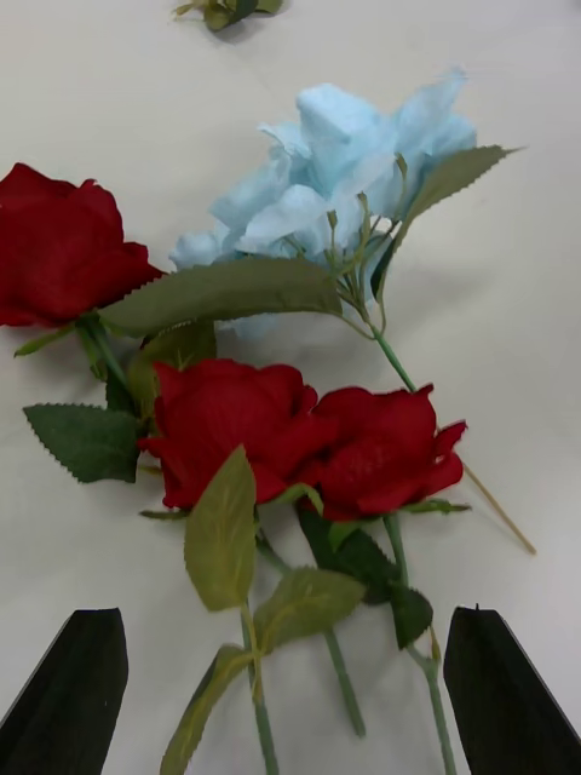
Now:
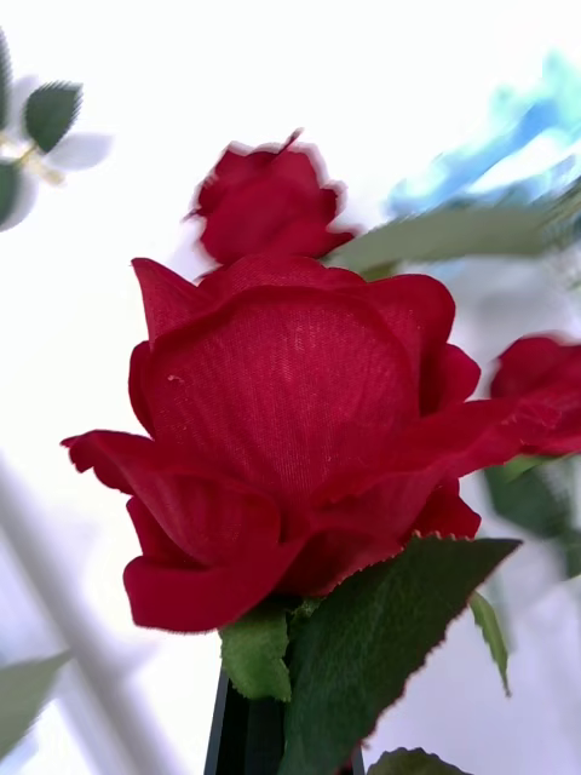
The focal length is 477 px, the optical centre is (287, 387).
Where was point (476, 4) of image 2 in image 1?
[269, 71]
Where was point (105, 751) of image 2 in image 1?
out of view
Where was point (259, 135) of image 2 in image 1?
hidden
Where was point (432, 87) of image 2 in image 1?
[231, 143]
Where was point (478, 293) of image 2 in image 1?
[292, 347]
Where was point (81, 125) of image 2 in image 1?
out of view
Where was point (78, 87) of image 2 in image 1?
out of view
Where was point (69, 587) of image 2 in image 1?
out of view
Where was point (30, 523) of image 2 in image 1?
out of view
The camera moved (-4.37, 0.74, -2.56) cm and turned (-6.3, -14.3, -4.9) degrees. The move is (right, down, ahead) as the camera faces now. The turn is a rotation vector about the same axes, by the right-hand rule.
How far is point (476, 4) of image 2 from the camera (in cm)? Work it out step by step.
Match in image 1: (269, 71)
Lens distortion: too large to triangulate
Depth ≈ 33.6 cm
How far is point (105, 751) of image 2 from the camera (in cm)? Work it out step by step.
Match in image 1: out of view, so can't triangulate
Depth ≈ 23.3 cm
